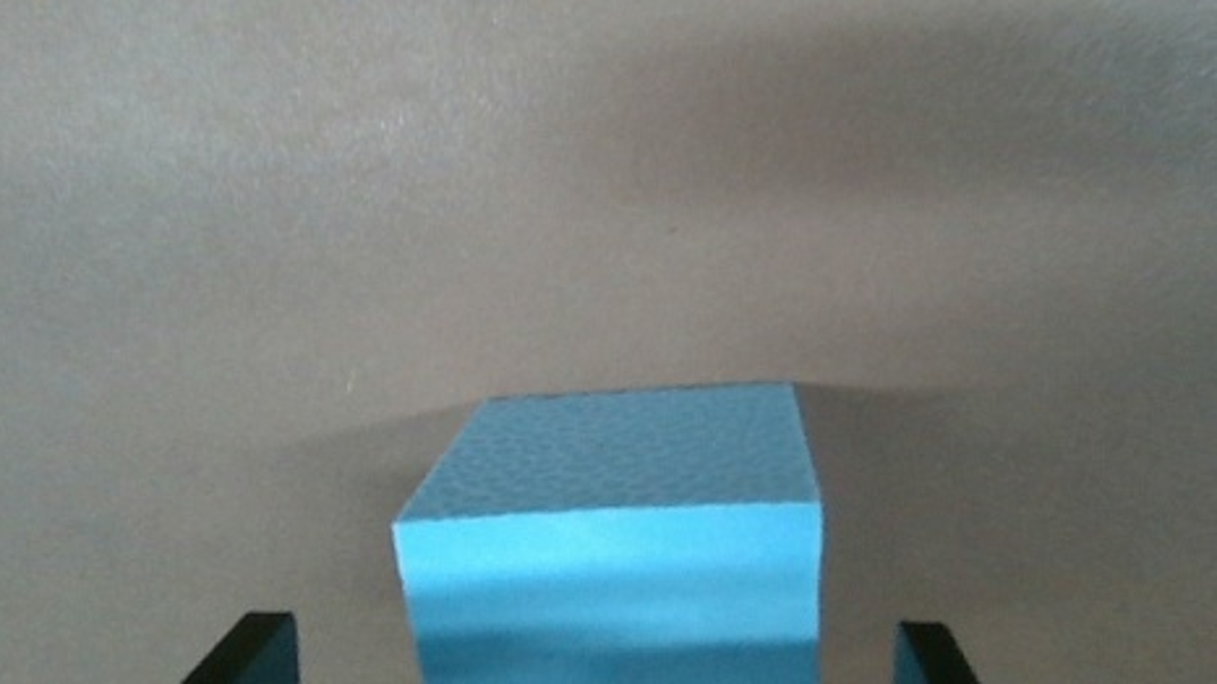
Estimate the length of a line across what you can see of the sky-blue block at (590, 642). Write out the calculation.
Physical span ≈ 5.3 cm
Opposite edges: (420, 649), (817, 635)
Span in the image = √((817 - 420)² + (649 - 635)²) = 397 px
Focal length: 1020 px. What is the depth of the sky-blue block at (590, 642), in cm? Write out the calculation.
Depth = focal length · physical span / span in the image = 1020 · 5.3 / 397 = 13.6 cm
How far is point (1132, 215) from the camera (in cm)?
18.2
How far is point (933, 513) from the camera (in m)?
0.193
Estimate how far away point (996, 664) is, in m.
0.198
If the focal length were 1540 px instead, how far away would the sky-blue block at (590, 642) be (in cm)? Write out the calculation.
Depth = focal length · physical span / span in the image = 1540 · 5.3 / 397 = 20.6 cm
